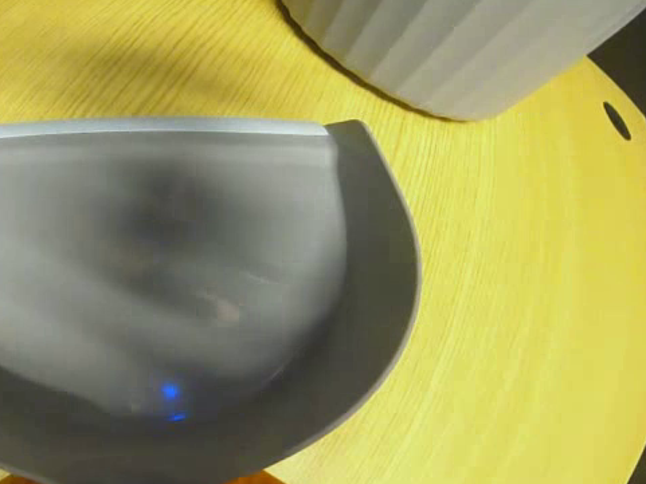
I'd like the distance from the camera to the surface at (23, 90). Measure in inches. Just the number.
6.7
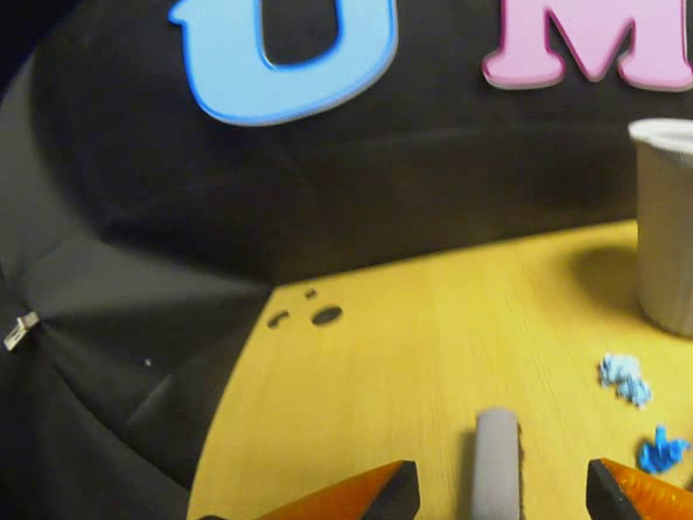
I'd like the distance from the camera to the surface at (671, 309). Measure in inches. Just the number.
11.6
